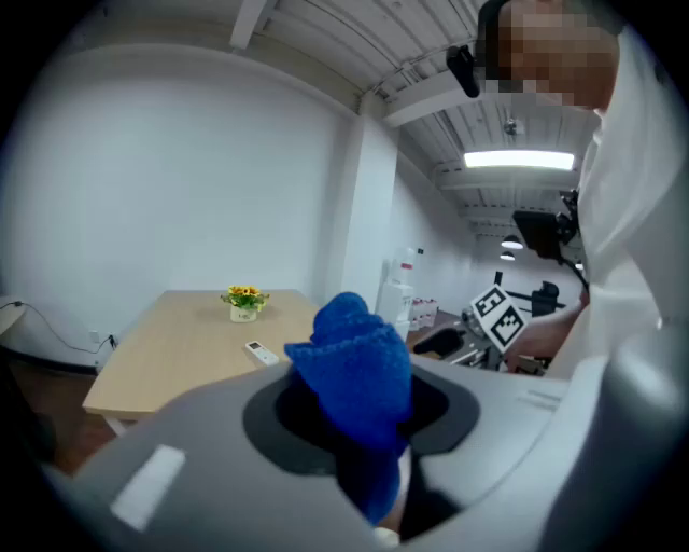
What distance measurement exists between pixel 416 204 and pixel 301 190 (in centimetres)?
174.2

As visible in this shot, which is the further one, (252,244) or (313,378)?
(252,244)

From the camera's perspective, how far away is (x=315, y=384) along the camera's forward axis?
0.229ft

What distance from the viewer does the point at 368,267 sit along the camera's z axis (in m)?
1.435

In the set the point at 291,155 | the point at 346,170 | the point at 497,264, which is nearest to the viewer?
the point at 291,155

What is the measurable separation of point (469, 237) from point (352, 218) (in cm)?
431.8

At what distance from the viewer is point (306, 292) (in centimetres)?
134.7

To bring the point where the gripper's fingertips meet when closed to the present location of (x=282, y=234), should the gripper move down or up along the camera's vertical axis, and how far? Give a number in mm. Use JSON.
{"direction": "up", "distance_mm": 342}

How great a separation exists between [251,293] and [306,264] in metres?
0.693

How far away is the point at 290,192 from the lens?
1118 mm

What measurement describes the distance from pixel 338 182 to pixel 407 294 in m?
1.297

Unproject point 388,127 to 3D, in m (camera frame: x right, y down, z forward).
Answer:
(0.431, -1.503, 1.319)

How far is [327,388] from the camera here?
69 millimetres

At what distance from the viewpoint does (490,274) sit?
366.4 centimetres

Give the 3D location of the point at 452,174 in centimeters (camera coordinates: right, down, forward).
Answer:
(187.6, -174.8, 230.3)

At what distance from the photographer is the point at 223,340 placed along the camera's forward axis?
0.506 meters

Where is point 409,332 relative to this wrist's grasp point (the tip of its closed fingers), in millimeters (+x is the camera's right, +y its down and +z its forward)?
(927, 829, 2121)

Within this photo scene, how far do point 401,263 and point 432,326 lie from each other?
1.679 metres

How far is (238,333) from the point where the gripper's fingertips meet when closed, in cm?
68.1

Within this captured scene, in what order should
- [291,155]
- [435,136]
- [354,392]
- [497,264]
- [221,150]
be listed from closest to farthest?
[354,392] → [221,150] → [291,155] → [435,136] → [497,264]

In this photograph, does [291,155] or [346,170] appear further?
[346,170]

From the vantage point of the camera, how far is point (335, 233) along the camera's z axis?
54.12 inches

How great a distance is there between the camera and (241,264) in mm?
1010

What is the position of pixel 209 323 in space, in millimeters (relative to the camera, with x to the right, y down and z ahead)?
(-604, 225, 573)

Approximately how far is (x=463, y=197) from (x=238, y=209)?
4202 mm

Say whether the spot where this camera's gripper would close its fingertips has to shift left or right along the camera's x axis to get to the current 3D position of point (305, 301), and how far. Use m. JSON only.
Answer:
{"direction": "left", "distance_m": 0.290}

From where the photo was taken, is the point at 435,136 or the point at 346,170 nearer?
the point at 346,170
